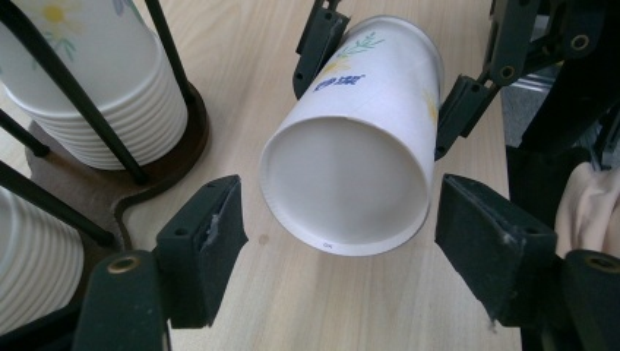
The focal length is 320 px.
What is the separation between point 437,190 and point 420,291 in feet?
0.226

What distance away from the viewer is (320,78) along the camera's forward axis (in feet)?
0.308

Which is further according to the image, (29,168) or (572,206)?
(572,206)

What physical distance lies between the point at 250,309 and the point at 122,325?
0.409 ft

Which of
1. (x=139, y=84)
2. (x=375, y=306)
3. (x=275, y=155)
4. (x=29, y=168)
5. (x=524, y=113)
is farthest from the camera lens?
(x=524, y=113)

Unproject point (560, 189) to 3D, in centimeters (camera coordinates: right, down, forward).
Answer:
(23.3, 1.3, 29.2)

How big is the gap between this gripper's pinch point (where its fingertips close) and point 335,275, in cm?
8.3

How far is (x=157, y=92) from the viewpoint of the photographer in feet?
0.542

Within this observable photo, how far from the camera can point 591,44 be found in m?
0.107

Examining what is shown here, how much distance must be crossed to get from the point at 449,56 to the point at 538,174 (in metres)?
0.147

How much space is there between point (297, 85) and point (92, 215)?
134mm

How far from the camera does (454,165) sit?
221 millimetres

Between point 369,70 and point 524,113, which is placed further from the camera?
point 524,113

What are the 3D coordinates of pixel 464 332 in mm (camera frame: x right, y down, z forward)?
(83, 85, 170)

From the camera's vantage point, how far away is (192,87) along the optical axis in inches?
8.63

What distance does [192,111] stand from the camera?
8.33 inches

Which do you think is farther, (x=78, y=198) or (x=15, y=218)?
(x=78, y=198)

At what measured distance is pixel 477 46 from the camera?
11.28 inches

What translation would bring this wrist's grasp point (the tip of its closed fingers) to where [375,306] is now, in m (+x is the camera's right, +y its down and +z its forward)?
(0.026, 0.064, 0.060)

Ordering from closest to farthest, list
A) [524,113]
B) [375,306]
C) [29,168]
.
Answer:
1. [375,306]
2. [29,168]
3. [524,113]

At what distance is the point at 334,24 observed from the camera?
0.127m

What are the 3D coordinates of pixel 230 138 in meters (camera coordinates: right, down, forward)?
(-0.055, -0.026, 0.219)

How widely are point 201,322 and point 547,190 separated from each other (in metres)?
0.331

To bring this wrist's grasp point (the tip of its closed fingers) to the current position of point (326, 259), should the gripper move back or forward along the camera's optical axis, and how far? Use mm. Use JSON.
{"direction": "forward", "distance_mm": 70}

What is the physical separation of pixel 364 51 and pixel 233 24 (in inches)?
8.47

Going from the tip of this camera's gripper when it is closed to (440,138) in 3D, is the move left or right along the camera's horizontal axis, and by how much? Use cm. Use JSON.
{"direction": "right", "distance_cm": 4.5}

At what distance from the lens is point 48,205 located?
4.96 inches
